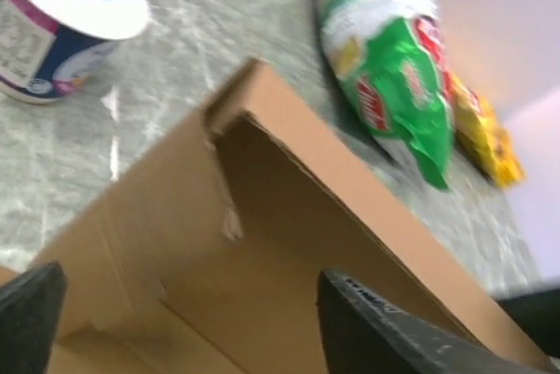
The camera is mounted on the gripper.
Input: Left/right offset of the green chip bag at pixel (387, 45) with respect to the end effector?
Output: Around 0.144 meters to the right.
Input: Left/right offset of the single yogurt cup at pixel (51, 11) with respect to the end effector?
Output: Around 0.057 meters to the left.
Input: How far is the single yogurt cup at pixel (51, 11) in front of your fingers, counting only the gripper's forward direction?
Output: I'd say 0.109 meters.
